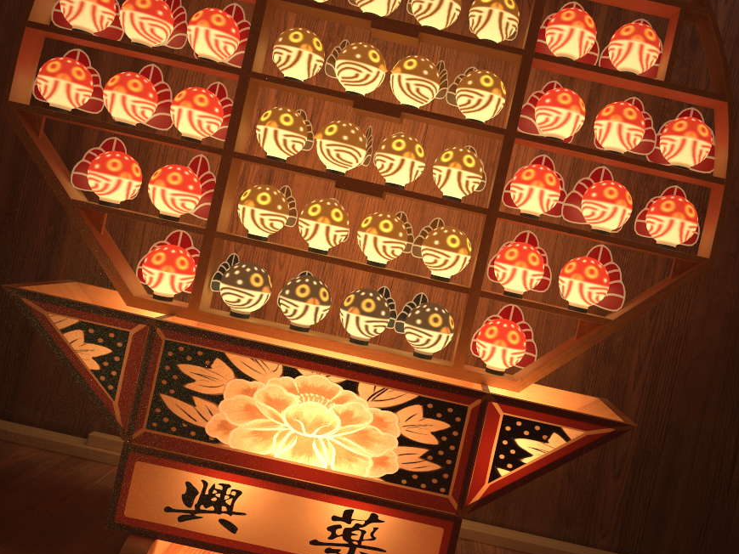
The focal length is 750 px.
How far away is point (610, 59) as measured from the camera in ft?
6.65

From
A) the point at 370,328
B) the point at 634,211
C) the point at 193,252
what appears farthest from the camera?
the point at 634,211

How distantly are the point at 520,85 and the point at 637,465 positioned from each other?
1447 millimetres

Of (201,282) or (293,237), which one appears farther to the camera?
(293,237)

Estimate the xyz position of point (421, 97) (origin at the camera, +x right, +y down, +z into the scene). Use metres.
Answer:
(0.14, -0.49, 2.03)

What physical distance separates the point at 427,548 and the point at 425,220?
1.15 meters

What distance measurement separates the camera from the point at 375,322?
6.70ft

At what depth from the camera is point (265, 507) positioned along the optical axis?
6.42ft

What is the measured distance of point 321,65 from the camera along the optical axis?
208cm

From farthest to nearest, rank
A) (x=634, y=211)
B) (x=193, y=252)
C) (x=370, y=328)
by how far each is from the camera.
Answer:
(x=634, y=211) → (x=193, y=252) → (x=370, y=328)

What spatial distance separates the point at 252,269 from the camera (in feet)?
6.83

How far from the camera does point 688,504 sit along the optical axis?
2595mm

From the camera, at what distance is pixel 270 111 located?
2058 millimetres

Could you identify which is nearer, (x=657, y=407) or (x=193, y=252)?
(x=193, y=252)

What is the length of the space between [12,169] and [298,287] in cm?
134

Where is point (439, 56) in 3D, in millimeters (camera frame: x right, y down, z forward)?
(245, -777, 2616)

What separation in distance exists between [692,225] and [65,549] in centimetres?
183

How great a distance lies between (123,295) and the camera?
2.10 meters

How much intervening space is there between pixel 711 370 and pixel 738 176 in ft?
2.28

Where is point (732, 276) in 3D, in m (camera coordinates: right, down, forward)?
(1.28, 0.00, 2.55)

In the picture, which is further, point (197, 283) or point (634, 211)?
point (634, 211)

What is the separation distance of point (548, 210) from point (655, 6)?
2.07 feet

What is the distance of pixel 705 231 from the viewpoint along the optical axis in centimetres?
202
